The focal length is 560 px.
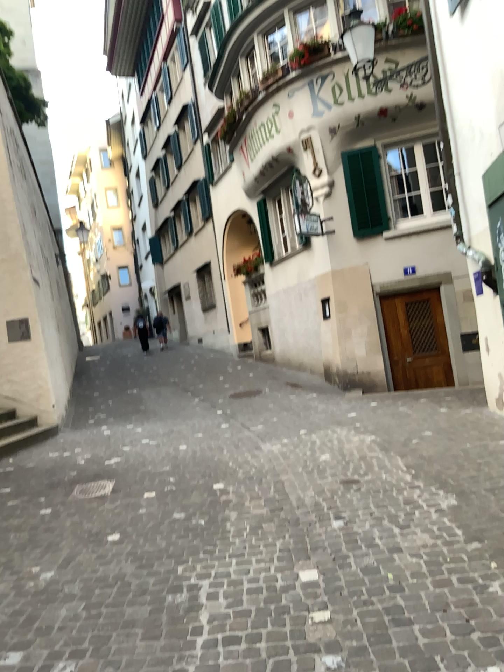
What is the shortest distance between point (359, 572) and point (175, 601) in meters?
0.93

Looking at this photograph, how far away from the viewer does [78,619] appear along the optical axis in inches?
105

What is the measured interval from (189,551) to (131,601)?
603mm

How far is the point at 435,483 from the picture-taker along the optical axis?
4047mm

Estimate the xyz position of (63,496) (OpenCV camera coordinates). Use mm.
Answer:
(-1621, 1446, 4836)

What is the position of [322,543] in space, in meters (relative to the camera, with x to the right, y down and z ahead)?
(0.42, 1.25, 3.26)

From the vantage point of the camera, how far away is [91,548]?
355 cm

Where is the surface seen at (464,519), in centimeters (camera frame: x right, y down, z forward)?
(126, 113, 331)

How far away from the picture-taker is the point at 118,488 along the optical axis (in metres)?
4.91

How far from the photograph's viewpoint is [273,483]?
4688mm

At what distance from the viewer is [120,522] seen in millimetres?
4008

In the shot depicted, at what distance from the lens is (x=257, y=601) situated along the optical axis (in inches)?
106

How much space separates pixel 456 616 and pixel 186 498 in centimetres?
252

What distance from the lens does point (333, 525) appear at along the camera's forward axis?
3.53 m

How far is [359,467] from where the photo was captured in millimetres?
4766
